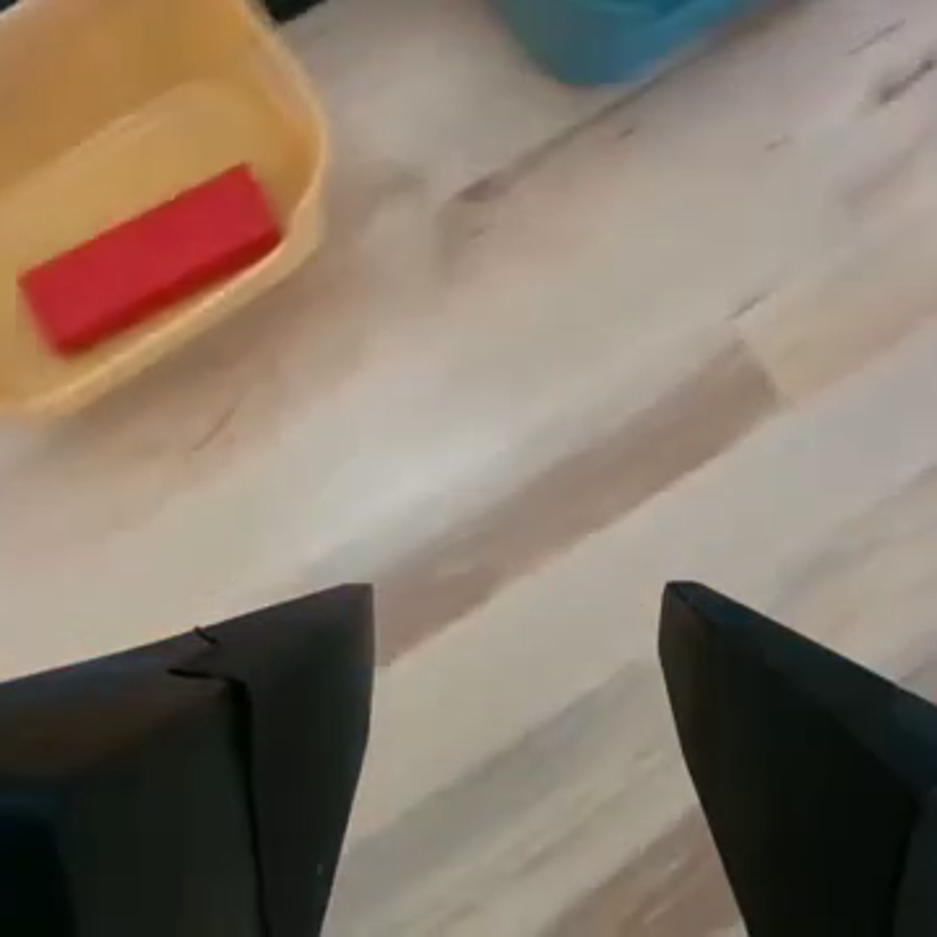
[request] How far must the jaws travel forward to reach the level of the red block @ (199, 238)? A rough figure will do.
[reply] 20 centimetres.
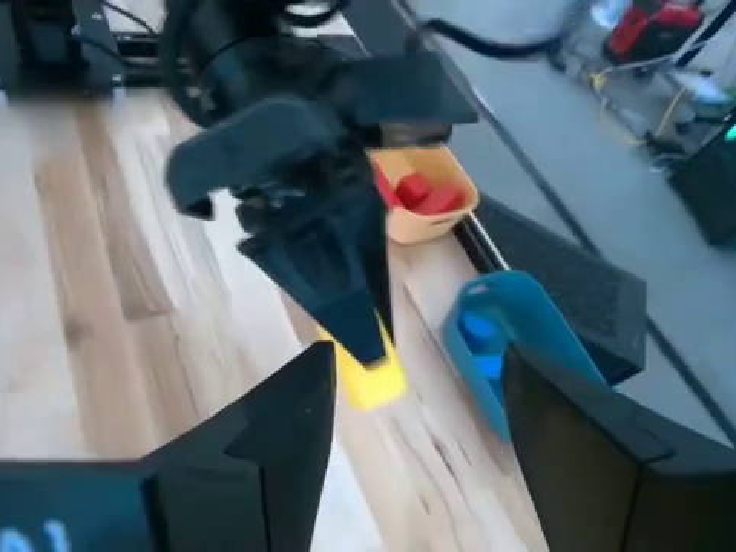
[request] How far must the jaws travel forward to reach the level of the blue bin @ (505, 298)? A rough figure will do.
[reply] 37 centimetres.
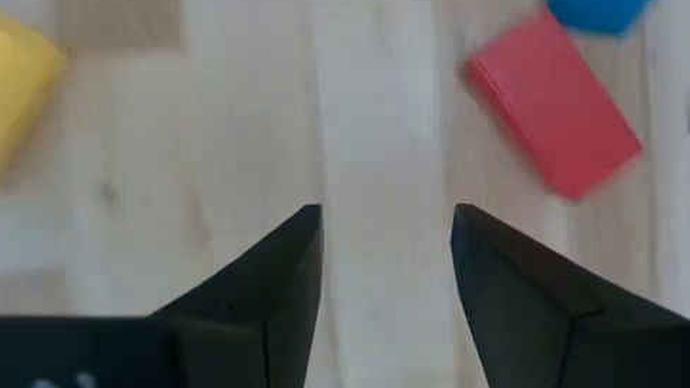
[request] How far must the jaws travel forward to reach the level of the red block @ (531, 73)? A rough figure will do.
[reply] 5 centimetres.
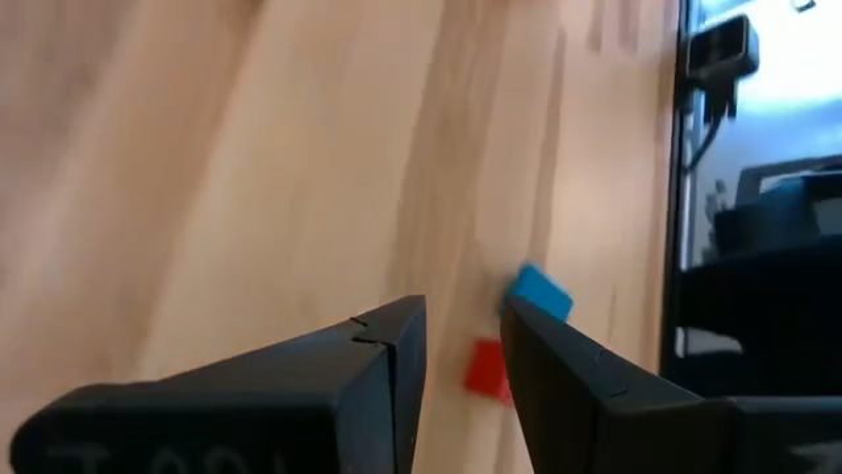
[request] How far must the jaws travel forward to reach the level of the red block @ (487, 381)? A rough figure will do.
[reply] 9 centimetres.
